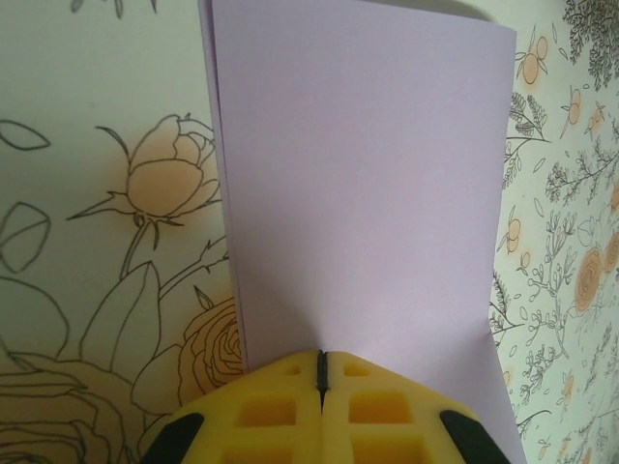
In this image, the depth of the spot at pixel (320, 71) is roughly 3.2 in.
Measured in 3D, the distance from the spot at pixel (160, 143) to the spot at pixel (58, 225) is 0.8 in.
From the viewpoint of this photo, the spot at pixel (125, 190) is 2.4 in away.
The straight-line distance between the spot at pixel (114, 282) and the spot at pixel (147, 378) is 0.8 in.
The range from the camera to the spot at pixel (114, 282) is 2.5 in.
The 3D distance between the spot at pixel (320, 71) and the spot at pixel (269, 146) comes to 0.8 in.
